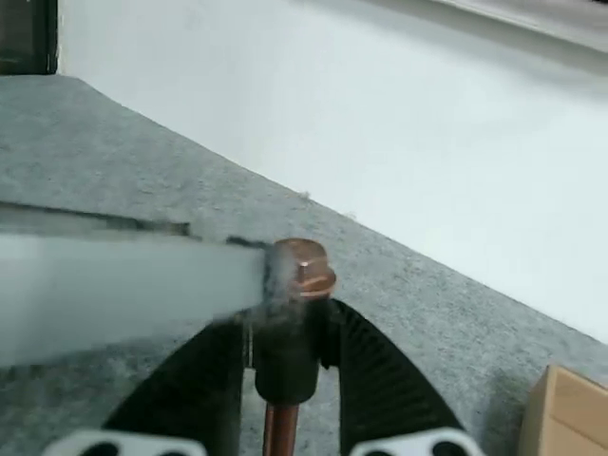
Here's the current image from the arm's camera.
[request] Quick one: how much further out is pixel (380,166) than pixel (560,167)?
[reply] roughly 0.076 m
[request] how far between pixel (468,305) and pixel (560,167)
[reply] roughly 0.151 m
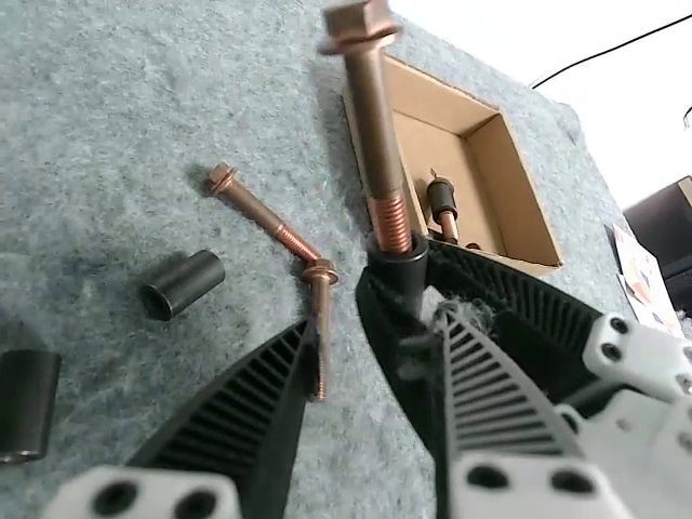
[request] Quick one: how much further out is pixel (20,213) than pixel (507,341)?
[reply] roughly 0.053 m
[request] how far between pixel (507,341) and pixel (536,43)
[reply] roughly 0.576 m
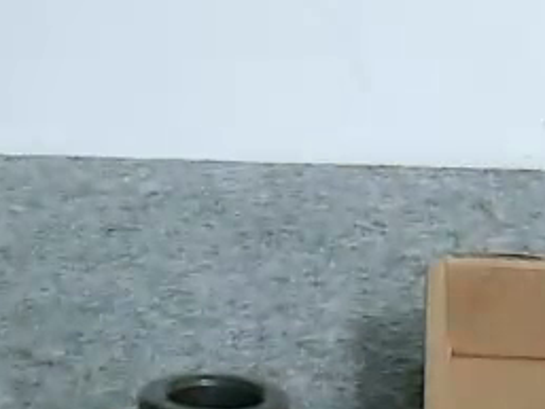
[request] how far between pixel (232,111) and pixel (285,85)
[reply] roughly 0.029 m
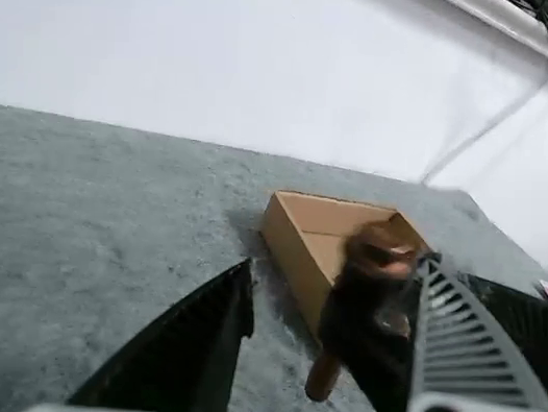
[request] how far between pixel (365,239) and pixel (397,178)
[reply] roughly 0.597 m
